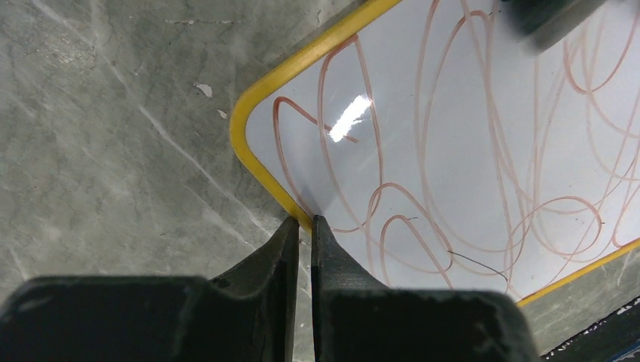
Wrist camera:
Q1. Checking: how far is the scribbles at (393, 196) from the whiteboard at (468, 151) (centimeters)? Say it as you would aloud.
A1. four centimetres

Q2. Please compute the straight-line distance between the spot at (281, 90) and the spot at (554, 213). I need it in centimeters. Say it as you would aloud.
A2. sixteen centimetres

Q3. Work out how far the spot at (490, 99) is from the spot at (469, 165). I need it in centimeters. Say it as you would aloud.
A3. three centimetres

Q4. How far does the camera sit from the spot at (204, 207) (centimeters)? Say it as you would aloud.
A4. fourteen centimetres

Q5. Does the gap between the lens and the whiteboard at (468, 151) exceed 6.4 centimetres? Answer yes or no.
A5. yes

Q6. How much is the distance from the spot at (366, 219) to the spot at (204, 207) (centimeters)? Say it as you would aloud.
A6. seven centimetres

